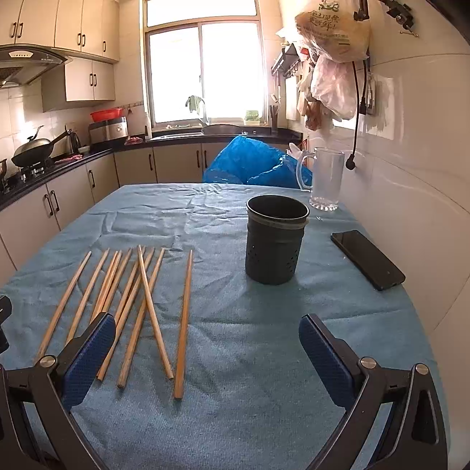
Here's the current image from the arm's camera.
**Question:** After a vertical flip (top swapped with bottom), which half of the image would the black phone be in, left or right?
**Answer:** right

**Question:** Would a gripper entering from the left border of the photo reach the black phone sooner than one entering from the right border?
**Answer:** no

